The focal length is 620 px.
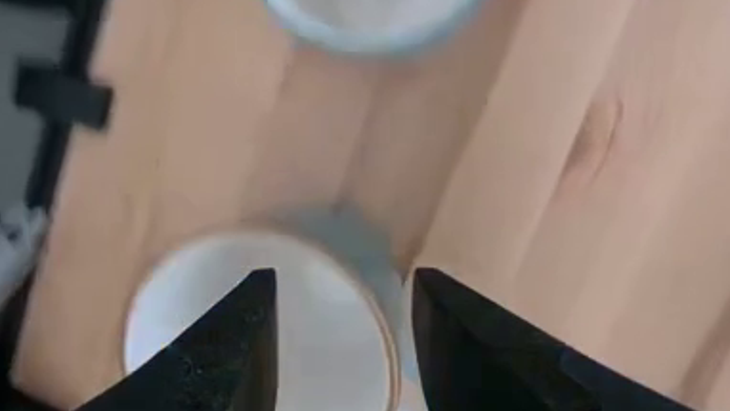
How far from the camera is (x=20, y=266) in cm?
32.4

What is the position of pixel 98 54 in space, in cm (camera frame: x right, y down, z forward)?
(-14.1, -8.0, 31.0)

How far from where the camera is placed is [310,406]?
0.194 metres

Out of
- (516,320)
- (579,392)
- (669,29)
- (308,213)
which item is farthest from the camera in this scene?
(308,213)

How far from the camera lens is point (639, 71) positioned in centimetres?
27.6

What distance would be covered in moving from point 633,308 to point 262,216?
0.580ft

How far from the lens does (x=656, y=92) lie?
277 millimetres

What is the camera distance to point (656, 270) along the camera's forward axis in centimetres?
28.9

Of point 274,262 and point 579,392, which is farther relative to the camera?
point 274,262

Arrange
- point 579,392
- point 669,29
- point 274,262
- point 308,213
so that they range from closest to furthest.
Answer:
point 579,392 → point 274,262 → point 669,29 → point 308,213

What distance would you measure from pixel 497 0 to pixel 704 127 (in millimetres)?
101

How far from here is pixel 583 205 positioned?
289 millimetres

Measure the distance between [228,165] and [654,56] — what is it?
199 millimetres

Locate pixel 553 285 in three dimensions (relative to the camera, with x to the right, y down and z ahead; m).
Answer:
(0.085, 0.036, 0.296)

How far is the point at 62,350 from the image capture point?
34.4 cm

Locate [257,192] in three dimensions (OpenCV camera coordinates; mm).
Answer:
(-55, -7, 310)

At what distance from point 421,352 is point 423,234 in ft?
0.655

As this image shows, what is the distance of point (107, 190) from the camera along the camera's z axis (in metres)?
0.322

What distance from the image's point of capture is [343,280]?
0.185 meters

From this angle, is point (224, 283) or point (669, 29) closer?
point (224, 283)

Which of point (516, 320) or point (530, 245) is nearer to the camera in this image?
point (516, 320)

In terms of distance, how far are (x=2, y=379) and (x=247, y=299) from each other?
1.112 ft
